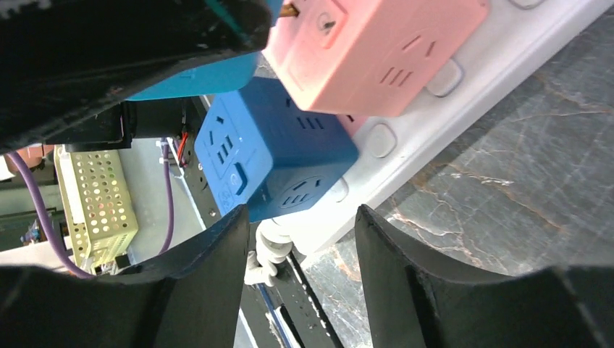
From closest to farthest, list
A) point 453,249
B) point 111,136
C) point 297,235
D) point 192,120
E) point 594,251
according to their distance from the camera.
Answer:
point 594,251 → point 453,249 → point 297,235 → point 111,136 → point 192,120

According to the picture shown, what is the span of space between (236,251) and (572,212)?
0.141m

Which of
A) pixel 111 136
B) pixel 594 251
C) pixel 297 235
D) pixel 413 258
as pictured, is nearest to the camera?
pixel 413 258

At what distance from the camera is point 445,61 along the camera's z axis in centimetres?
12.8

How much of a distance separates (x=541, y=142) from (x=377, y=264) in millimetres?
98

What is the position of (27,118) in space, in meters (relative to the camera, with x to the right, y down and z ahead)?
(-0.054, -0.011, 0.061)

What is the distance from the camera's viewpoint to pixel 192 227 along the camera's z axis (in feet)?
1.365

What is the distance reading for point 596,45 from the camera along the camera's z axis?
0.397 feet

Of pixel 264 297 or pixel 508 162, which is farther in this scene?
pixel 264 297

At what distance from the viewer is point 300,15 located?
109 mm

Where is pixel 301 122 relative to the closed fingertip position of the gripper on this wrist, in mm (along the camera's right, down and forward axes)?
(0, -43, 6)

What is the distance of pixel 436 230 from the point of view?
0.579 ft

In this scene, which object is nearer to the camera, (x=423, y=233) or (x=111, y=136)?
(x=423, y=233)

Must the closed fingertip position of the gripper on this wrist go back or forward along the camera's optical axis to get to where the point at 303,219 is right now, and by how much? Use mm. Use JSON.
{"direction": "forward", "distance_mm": 61}

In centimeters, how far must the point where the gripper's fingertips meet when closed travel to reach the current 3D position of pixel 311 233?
6.3

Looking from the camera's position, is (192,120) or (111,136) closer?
(111,136)

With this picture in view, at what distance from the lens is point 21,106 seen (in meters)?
0.060

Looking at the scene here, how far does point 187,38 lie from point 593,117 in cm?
15.2

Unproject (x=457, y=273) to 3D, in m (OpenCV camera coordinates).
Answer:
(0.034, 0.022, 0.069)

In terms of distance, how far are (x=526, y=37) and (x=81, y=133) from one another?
0.333m

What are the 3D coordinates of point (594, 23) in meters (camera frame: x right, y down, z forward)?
(0.112, -0.059, 0.121)

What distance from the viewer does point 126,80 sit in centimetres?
7.1

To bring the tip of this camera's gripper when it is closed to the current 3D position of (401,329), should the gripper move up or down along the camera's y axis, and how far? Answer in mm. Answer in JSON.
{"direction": "down", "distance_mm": 22}

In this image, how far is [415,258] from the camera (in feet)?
0.273

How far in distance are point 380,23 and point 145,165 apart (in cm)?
52.6

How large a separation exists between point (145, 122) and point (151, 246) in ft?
0.992

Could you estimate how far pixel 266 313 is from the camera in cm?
30.6
